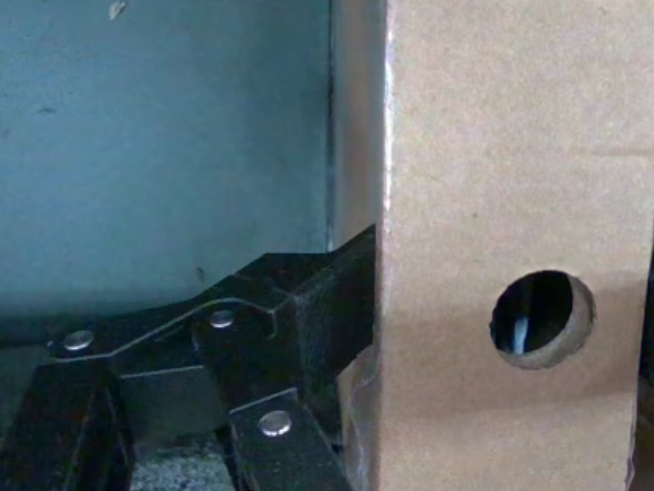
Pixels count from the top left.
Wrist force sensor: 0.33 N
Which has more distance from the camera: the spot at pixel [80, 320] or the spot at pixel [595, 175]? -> spot at pixel [80, 320]
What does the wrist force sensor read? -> The wrist force sensor reads 0.33 N.
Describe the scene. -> A brown cardboard box with a hole in its side fills the right of the view. Black jointed parts with shiny metal pins reach up from the lower left towards it. Behind them is a plain blue-green surface.
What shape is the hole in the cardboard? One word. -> Round
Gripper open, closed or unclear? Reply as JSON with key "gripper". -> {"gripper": "unclear"}
